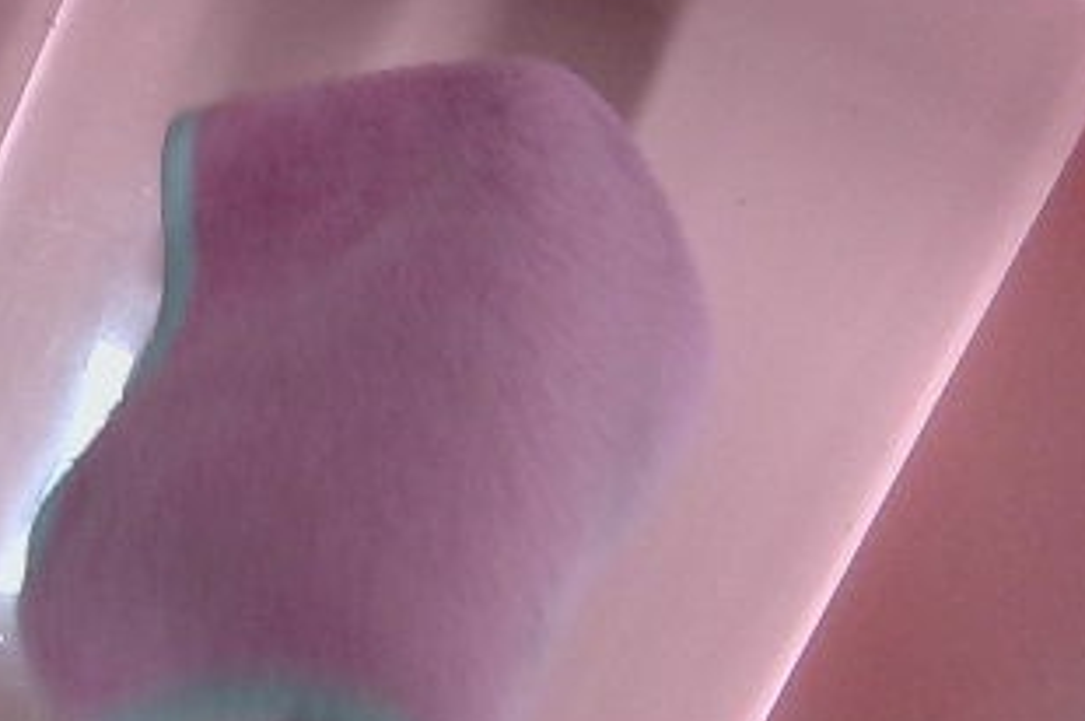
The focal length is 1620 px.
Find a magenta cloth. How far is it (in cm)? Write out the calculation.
Pixel: (425, 369)
Opposite edges: (59, 481), (543, 646)
Apparent size = sqrt((543 - 59)^2 + (646 - 481)^2) = 511 px
Physical size: about 6.4 cm
Distance = focal length * physical size / apparent size = 1620 * 6.4 / 511 = 20.3 cm
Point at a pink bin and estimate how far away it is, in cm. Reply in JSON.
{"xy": [1069, 134], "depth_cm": 36.9}
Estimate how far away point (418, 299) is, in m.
0.19
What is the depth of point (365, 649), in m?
0.17
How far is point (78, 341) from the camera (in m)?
0.35
